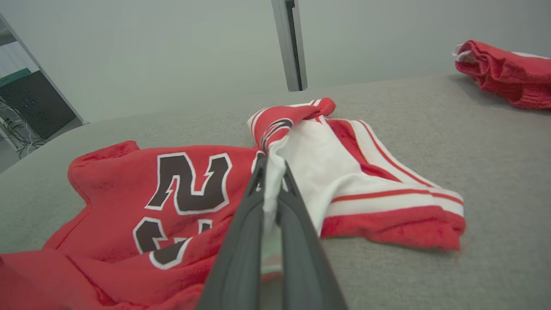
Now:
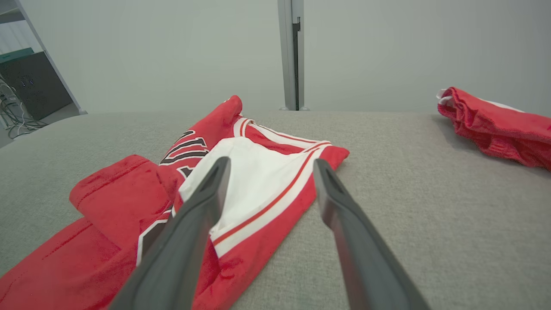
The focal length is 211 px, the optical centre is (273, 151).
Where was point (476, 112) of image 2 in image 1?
[503, 61]
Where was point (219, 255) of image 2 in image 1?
hidden
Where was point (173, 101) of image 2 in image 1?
[173, 100]
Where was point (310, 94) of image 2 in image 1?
[312, 75]
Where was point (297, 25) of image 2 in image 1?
[291, 2]
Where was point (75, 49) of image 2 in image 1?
[69, 61]
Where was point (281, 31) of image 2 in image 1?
[274, 10]
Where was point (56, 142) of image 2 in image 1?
[60, 154]
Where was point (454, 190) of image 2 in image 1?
[491, 148]
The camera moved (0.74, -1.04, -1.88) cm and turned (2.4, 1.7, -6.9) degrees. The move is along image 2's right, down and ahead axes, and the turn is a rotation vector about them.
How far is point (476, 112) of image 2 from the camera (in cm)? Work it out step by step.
Same point in image 1: (503, 61)
Lens distortion: too large to triangulate
Depth: about 23.1 cm
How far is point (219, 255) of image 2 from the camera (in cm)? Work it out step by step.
Same point in image 1: hidden, so can't triangulate
Depth: about 15.1 cm
